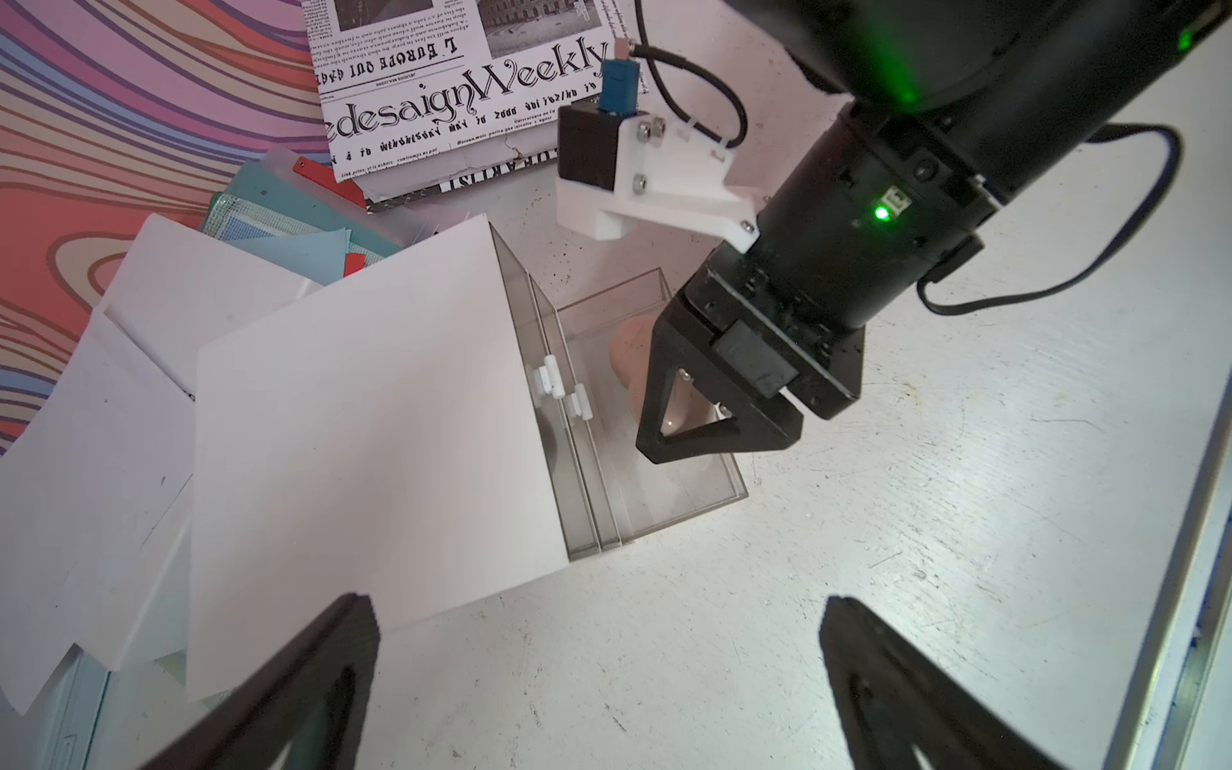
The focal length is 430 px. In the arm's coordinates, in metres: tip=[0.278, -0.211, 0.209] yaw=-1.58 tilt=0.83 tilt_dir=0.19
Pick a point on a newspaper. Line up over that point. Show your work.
Newspaper: at (438, 76)
Spot straight below the gripper: (681, 566)
Gap right in the picture ≈ -0.170 m
Gap up in the picture ≈ 0.345 m
Picture right, in the arm's axes = (cos(yaw), sin(yaw)) = (cos(-1.58), sin(-1.58)) = (-0.009, -1.000)
Picture up, in the arm's axes = (-sin(yaw), cos(yaw)) = (1.000, -0.009)
Move = gap right × picture right + gap up × picture up = -0.170 × (-0.009, -1.000) + 0.345 × (1.000, -0.009) = (0.347, 0.167) m
Goal = tip + move = (0.278, -0.211) + (0.347, 0.167) = (0.625, -0.044) m
Distance to move = √(0.347² + 0.167²) = 0.385 m
Lined up before moving (within 0.02 m)? 0.385 ≥ 0.02, so no
